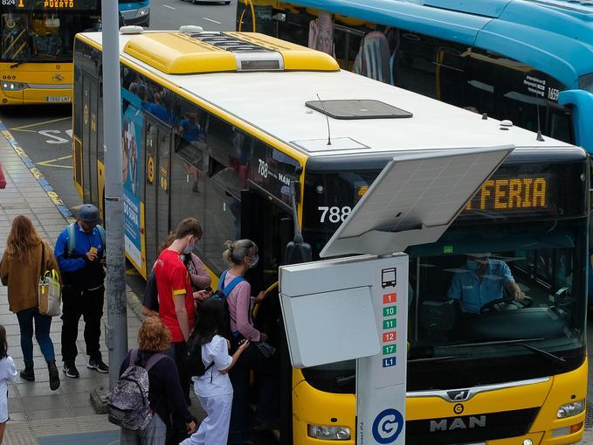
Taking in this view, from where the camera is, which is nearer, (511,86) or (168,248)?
(168,248)

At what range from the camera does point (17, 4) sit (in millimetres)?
23605

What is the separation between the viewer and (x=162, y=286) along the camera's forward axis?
30.7ft

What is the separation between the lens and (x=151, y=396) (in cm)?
796

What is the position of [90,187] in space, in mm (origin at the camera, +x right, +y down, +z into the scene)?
(-2738, -464, 15922)

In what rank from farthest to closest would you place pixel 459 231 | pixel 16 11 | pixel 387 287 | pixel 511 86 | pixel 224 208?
1. pixel 16 11
2. pixel 511 86
3. pixel 224 208
4. pixel 459 231
5. pixel 387 287

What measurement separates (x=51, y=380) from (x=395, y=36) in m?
7.40

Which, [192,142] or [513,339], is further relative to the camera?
[192,142]

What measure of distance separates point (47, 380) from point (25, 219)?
66.2 inches

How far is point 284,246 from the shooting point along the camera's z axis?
8241mm

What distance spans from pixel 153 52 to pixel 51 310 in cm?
378

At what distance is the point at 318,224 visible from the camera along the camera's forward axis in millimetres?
7991

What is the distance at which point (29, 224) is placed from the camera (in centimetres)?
1017

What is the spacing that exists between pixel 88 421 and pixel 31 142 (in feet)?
45.7

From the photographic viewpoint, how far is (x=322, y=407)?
8.17 metres

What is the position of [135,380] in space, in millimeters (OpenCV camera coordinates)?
(-1037, 1020, 7768)

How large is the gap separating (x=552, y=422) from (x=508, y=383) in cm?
53

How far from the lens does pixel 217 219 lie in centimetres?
1014

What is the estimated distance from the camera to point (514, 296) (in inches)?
330

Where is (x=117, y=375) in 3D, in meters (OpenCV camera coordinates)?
(-1.46, 1.25, 9.81)

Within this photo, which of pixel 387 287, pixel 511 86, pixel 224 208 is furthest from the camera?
pixel 511 86

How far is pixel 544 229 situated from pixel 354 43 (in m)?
9.35

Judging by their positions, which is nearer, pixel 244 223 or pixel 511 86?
pixel 244 223
